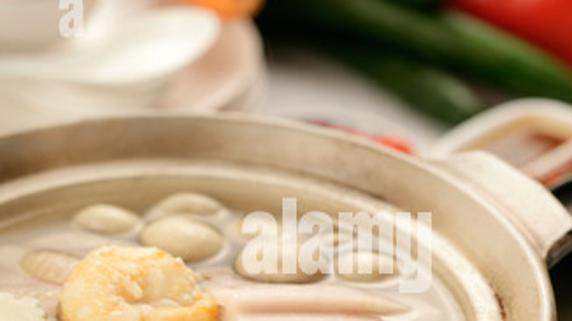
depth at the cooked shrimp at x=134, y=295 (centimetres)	49.4
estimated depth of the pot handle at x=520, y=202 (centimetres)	52.2
